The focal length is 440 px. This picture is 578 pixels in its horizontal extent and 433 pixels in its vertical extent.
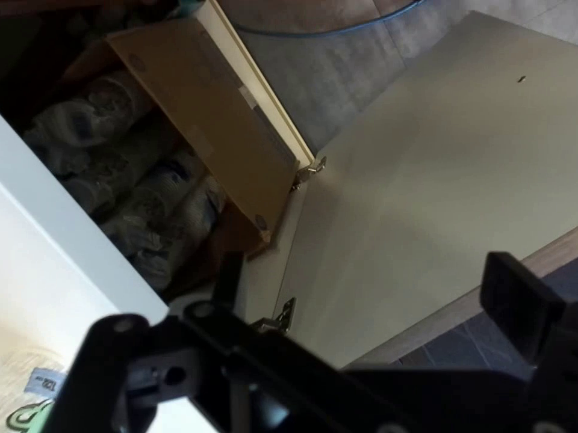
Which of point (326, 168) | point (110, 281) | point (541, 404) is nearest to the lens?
point (541, 404)

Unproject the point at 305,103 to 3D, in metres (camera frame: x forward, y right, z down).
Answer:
(1.119, 0.041, -0.286)

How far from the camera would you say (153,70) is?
0.63 meters

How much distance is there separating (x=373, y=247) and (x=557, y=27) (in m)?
0.84

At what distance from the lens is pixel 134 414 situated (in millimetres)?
103

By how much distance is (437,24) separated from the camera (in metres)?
1.00

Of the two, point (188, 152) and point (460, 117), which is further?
point (188, 152)

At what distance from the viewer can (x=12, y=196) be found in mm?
266

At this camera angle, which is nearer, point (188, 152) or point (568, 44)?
point (568, 44)

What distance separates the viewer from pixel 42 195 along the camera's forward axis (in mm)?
284

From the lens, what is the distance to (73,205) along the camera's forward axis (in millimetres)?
302

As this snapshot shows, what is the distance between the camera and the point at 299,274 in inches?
22.91

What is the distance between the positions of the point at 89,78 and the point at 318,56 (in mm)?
548

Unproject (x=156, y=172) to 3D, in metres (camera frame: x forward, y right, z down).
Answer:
(0.887, -0.268, -0.088)

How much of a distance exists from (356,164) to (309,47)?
44.8 centimetres

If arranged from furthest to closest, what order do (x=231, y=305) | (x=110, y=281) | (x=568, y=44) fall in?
(x=568, y=44) > (x=110, y=281) > (x=231, y=305)

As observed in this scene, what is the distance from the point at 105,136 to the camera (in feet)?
2.24

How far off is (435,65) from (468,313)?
0.62 metres

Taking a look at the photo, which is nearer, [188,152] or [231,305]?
[231,305]

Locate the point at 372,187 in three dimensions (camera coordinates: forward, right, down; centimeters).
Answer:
(61.1, 11.5, -4.0)

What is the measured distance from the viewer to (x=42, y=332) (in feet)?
1.04

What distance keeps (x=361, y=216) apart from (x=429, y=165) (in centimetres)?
10.4

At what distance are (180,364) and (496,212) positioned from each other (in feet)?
1.02
